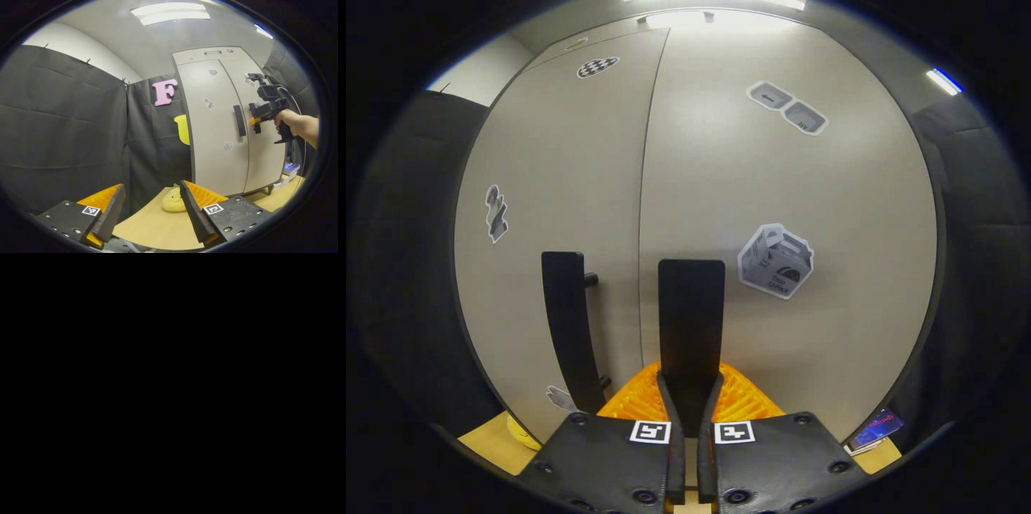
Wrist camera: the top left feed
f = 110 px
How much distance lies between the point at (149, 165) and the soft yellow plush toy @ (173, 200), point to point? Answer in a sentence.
A string stretched from the point at (149, 165) to the soft yellow plush toy @ (173, 200) would measure 589 mm.
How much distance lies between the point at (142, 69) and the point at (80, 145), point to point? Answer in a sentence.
A string stretched from the point at (142, 69) to the point at (80, 145) would measure 2883 mm.
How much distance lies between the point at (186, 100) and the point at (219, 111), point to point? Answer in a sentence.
A string stretched from the point at (186, 100) to the point at (219, 111) would measure 161 mm.
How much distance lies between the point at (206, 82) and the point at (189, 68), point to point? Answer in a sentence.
A string stretched from the point at (206, 82) to the point at (189, 68) would measure 137 mm.
